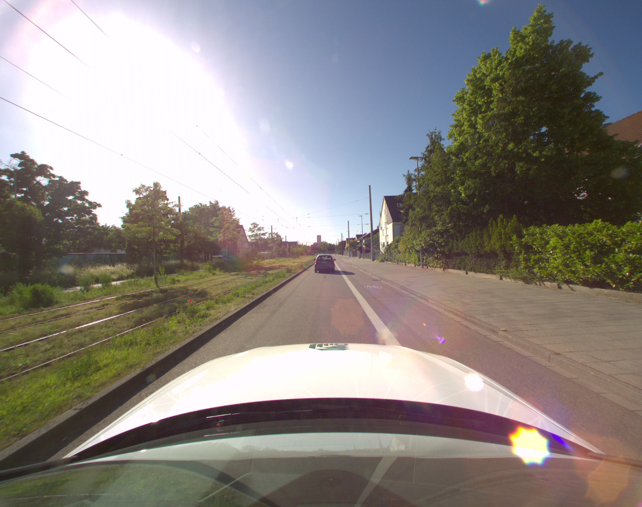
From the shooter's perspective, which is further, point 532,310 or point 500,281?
point 500,281

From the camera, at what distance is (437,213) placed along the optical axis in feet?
50.3

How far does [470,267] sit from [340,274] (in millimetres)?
8064

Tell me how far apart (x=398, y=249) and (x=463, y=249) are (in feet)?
42.0

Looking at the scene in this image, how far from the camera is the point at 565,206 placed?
11698mm

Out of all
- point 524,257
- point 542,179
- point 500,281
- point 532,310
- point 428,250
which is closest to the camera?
point 532,310

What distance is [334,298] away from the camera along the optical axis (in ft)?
26.8

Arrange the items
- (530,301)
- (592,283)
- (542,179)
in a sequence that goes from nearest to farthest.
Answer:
(530,301) < (592,283) < (542,179)

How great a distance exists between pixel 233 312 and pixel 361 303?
3.63 m

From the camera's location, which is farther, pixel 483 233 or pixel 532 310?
pixel 483 233

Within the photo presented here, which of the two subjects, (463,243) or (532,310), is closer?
(532,310)

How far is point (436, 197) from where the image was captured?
13.2m

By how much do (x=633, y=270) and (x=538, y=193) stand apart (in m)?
7.09

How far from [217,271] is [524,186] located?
22.8m

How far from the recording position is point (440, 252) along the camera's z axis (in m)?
15.2

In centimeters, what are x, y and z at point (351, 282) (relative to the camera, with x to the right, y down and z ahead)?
(135, 158, 1252)

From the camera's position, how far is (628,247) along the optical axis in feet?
19.4

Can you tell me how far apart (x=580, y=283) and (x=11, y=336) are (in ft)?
46.0

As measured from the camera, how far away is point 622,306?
5247 mm

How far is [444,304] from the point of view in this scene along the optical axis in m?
6.54

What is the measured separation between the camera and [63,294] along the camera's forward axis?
9033 millimetres

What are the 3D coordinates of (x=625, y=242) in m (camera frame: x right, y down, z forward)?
(7.42, -0.23, 5.95)

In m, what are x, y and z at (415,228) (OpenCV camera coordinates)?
(6.83, -1.76, 18.10)
